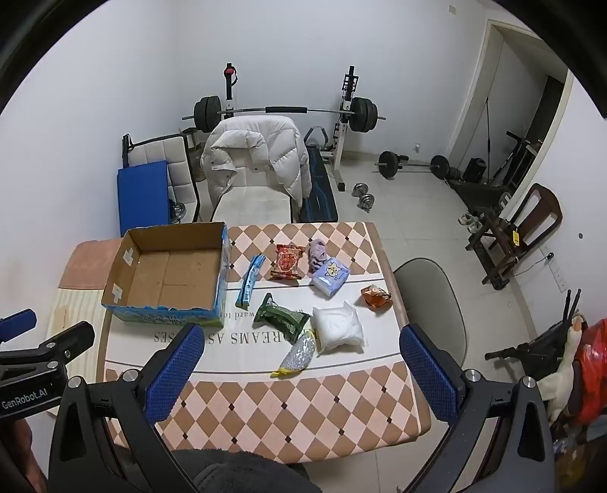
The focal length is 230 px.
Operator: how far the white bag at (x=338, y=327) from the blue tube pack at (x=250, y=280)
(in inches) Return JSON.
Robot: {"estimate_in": 10.2}
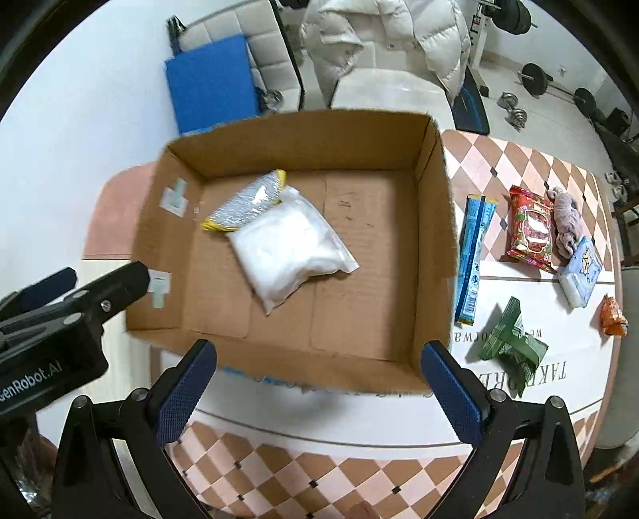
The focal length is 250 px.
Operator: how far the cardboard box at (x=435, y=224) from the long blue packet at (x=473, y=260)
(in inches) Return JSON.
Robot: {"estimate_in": 3.3}
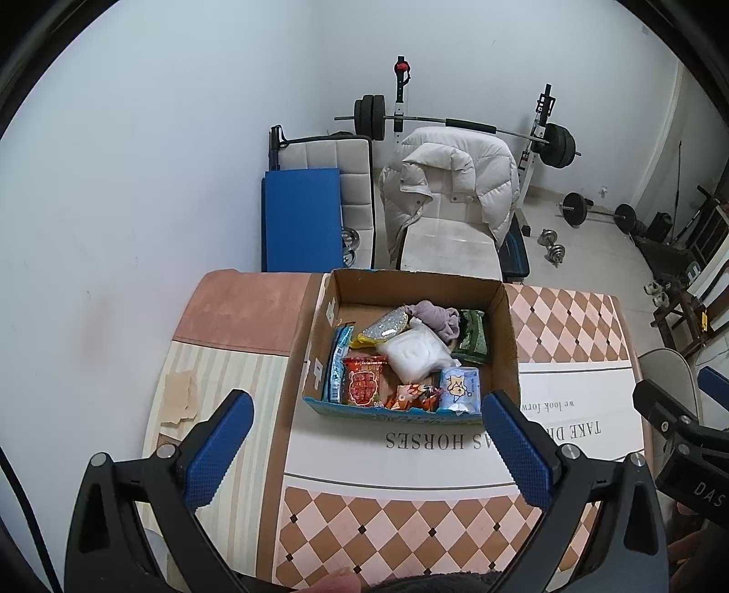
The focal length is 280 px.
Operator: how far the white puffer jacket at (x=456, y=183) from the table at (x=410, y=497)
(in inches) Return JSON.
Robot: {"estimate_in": 44.2}
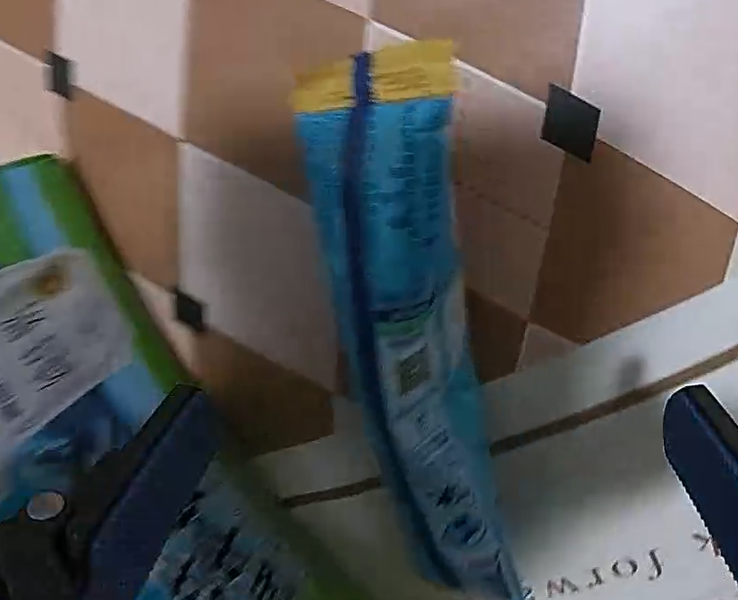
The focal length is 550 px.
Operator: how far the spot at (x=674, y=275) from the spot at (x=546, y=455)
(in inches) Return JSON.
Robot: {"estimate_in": 2.4}
